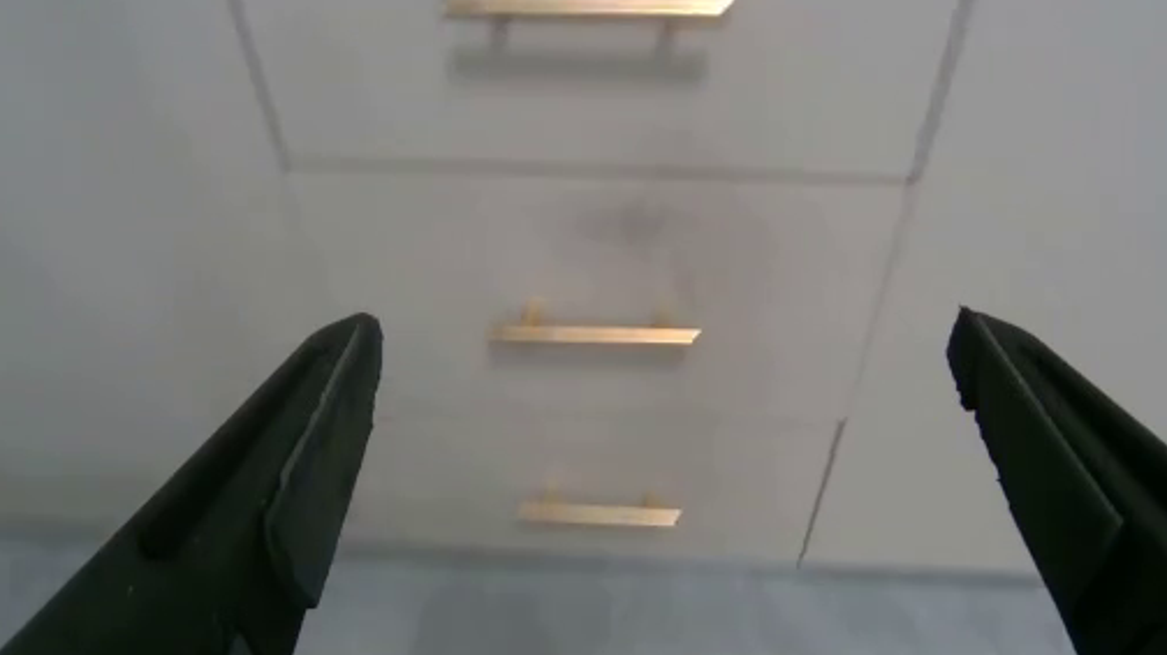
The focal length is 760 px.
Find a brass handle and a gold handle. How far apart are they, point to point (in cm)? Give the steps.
Brass handle: pixel (549, 512), depth: about 77.9 cm
Gold handle: pixel (466, 5), depth: about 42.3 cm
Offset in the image plane: about 36.1 cm
Depth offset = 77.9 - 42.3 = 35.6 cm
Distance = sqrt(offset in the image plane^2 + depth offset^2) = sqrt(36.1^2 + 35.6^2) = 50.7 cm
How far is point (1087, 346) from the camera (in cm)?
61.0
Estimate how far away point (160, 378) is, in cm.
67.3
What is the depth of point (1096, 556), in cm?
8.6
